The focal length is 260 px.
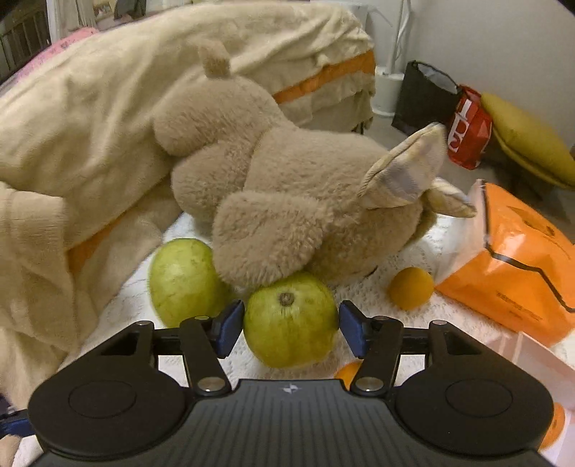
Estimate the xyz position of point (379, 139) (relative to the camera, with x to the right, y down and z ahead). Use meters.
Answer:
(0.434, -0.497, 1.192)

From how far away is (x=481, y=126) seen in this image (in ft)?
3.066

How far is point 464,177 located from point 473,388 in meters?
1.363

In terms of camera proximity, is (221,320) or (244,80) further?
(244,80)

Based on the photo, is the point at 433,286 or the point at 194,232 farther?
the point at 194,232

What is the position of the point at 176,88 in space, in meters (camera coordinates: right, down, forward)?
(-0.108, -0.146, 0.209)

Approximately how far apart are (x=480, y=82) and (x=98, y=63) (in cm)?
165.4

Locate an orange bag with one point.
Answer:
[510,266]

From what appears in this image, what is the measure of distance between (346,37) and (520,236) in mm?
482

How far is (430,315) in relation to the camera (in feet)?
0.623

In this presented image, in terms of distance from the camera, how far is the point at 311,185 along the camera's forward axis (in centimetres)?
13.9

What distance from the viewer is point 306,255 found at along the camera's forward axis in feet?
0.443

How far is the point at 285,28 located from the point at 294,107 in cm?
13.3

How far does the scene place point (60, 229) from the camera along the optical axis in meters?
0.126

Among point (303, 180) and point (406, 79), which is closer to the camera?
point (303, 180)

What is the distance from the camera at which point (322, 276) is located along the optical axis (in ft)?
0.520

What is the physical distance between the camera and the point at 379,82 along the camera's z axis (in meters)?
1.198

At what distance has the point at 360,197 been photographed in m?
0.122

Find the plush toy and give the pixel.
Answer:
(287, 200)
